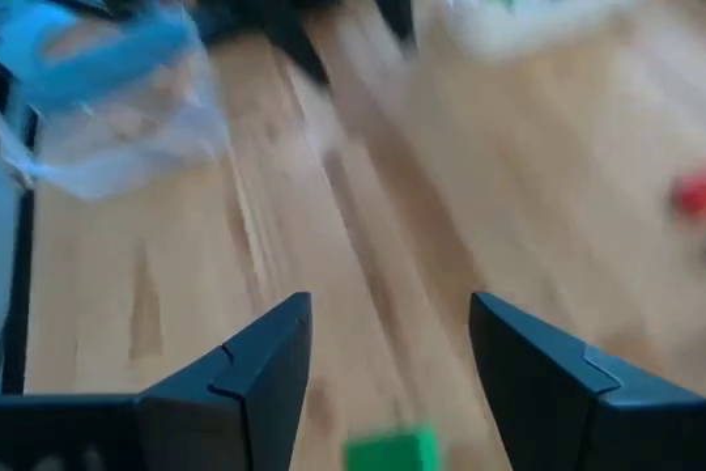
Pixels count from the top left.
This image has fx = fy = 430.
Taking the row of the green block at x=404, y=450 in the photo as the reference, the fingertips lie above it.
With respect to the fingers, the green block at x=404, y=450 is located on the right.
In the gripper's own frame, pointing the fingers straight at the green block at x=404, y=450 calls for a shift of 2.0 centimetres right and 17.0 centimetres down.
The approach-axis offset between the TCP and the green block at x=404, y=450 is 11.1 centimetres.
